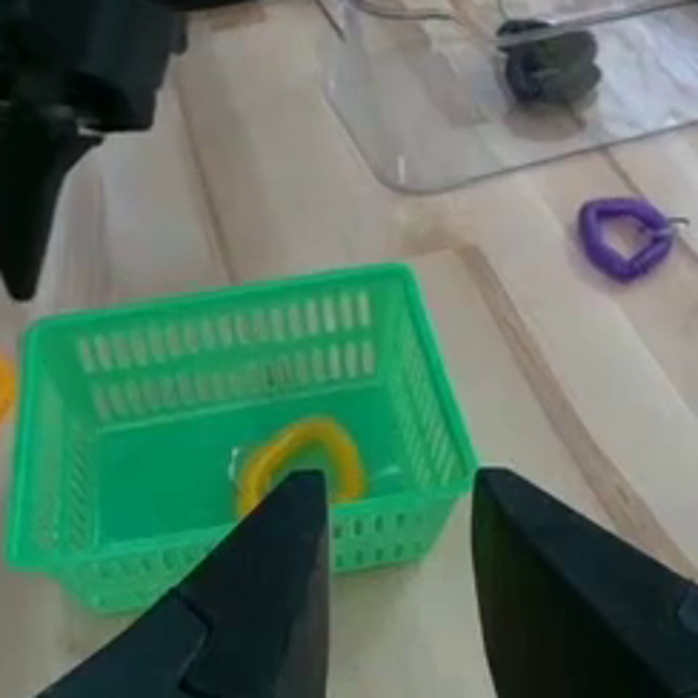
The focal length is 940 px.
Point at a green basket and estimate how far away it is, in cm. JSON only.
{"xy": [167, 381], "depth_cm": 38.3}
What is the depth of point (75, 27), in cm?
33.7
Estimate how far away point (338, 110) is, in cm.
55.0
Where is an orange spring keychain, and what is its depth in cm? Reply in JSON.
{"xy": [313, 433], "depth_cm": 36.8}
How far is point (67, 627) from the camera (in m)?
0.333
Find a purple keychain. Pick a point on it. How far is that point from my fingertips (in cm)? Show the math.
Where the fingertips would meet: pixel (421, 518), depth ~ 10.9 cm
Purple keychain: pixel (625, 267), depth ~ 43.6 cm
Forward = object depth - fingertip depth = 43.6 - 10.9 = 32.7 cm
Right of the fingertips ~ 12.7 cm
Down from the fingertips ~ -6.1 cm
Distance = sqrt(forward**2 + right**2 + down**2) = sqrt(32.7**2 + 12.7**2 + (-6.1)**2) = 35.6 cm
